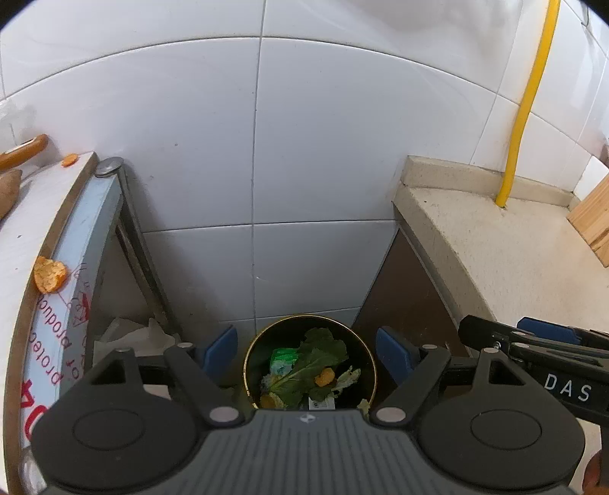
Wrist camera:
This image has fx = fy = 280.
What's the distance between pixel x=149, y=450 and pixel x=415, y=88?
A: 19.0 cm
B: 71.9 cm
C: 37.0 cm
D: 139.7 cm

C: 37.0 cm

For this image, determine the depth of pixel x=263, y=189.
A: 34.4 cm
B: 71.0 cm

A: 34.4 cm

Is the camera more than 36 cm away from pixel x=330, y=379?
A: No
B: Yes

B: Yes

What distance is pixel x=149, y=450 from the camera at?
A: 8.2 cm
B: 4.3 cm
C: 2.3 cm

B: 4.3 cm

